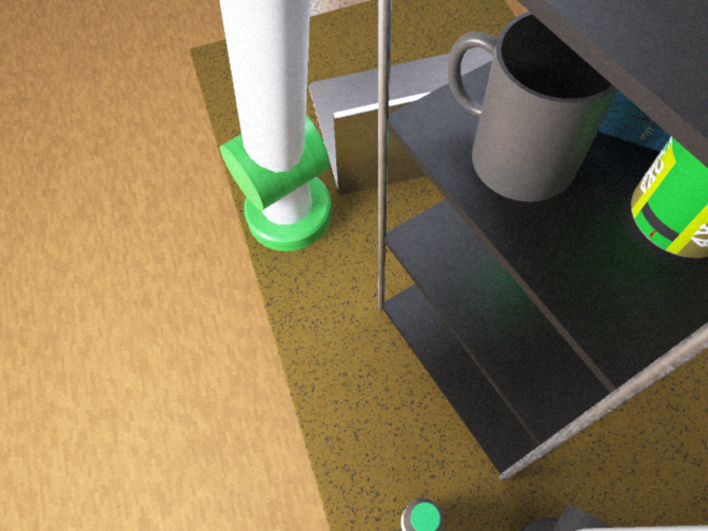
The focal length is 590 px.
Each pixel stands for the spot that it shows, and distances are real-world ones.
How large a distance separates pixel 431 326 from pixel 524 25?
0.489 m

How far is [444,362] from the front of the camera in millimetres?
789

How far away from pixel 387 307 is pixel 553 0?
1.957 ft

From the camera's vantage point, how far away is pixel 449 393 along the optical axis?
0.770 meters

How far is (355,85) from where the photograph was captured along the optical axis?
1.014 m

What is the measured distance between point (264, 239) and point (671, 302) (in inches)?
22.98

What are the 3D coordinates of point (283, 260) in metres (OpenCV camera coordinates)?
(-0.105, -0.007, 0.879)

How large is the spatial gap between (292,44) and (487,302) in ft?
1.043

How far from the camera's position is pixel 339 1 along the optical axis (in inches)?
86.58

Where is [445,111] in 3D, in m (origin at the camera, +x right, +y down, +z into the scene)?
(0.075, -0.126, 0.483)

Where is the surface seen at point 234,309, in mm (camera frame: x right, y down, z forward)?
(-374, 137, 1838)

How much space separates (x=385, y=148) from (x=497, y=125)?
0.138 meters

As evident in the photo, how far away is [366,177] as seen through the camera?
889 millimetres

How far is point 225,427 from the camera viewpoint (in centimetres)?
167.4

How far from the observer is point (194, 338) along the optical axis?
1.798 metres

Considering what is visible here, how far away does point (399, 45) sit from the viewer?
1069 millimetres

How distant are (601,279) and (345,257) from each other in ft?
1.650

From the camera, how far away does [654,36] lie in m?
0.247
